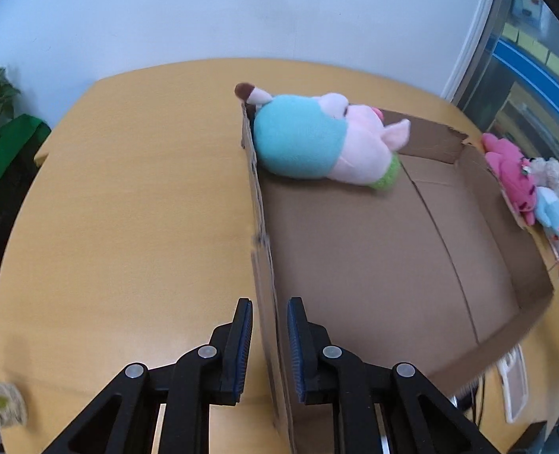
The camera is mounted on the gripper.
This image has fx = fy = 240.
Judging by eye, the point at column 221, row 214 is 28.5 centimeters from the camera.
The point at column 392, row 358 lies at roughly 20.7 centimeters from the camera.
The distance from the point at column 366, row 224 to the point at column 325, row 210 is 5.7 centimeters.
